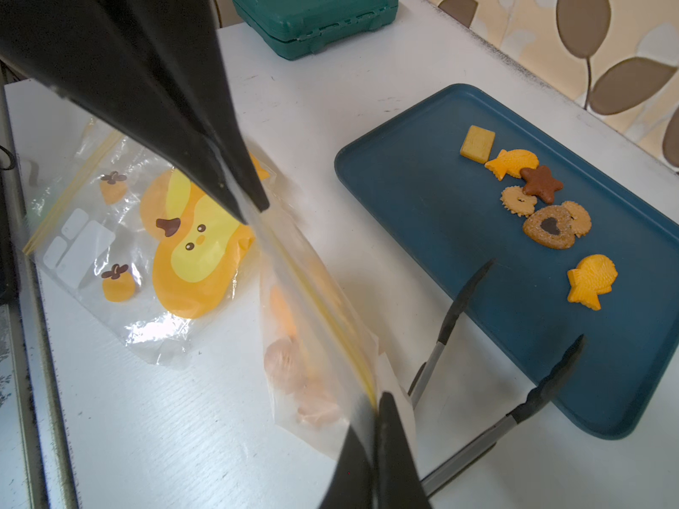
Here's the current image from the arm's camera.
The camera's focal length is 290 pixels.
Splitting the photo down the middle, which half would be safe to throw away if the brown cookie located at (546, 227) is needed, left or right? Left.
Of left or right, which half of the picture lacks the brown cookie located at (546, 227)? Left.
